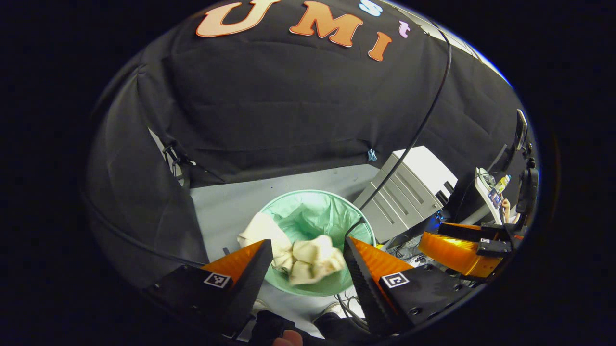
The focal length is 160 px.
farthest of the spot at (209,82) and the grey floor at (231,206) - the grey floor at (231,206)
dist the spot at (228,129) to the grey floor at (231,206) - 0.518 m
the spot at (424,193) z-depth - 0.556 m
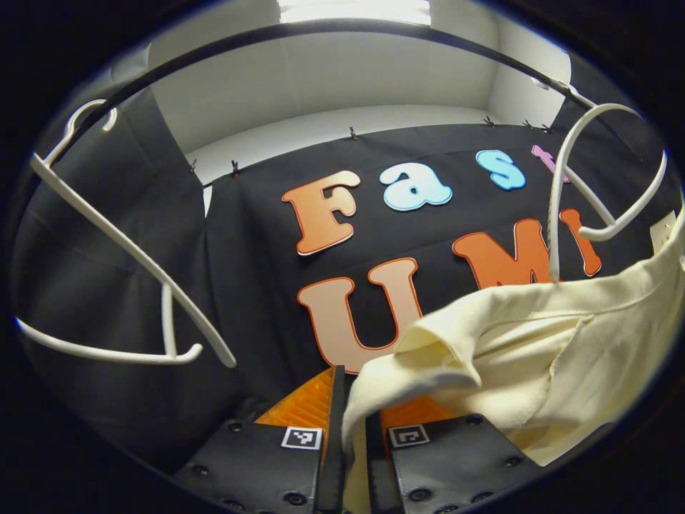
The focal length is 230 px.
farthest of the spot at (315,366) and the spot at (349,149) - the spot at (349,149)
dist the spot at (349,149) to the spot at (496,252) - 0.710 m
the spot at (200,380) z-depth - 0.428 m
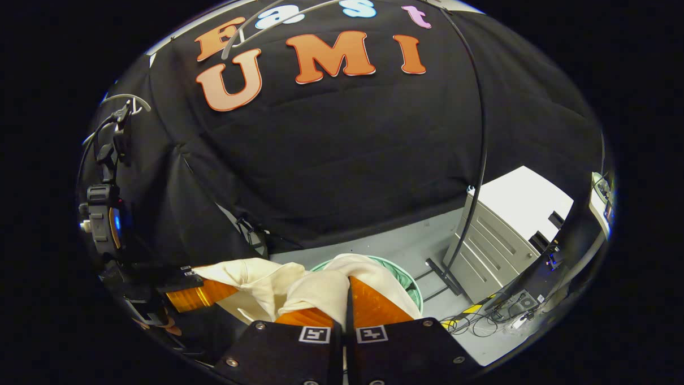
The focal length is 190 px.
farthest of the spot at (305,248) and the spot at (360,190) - the spot at (305,248)
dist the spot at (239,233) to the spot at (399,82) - 1.173 m
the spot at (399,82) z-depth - 0.670 m
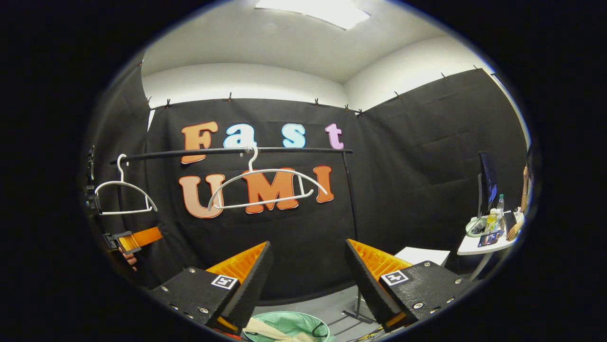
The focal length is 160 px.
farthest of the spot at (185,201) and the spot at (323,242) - the spot at (323,242)
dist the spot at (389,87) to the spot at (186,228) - 2.645 m
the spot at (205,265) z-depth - 0.739 m
